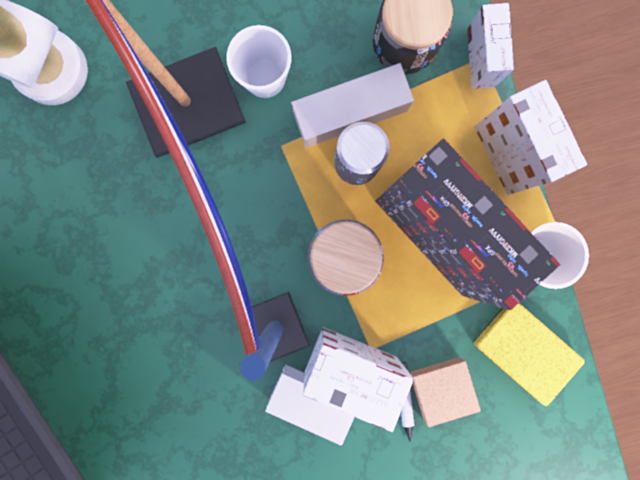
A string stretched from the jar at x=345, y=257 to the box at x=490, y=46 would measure 27.9cm.
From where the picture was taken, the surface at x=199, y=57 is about 86.9cm away.
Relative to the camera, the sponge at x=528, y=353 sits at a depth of 84.9cm.
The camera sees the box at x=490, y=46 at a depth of 79.8cm.
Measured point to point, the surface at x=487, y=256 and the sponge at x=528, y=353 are 24.4cm apart.
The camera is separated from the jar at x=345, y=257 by 75.4cm.
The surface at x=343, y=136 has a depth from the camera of 74.8cm.
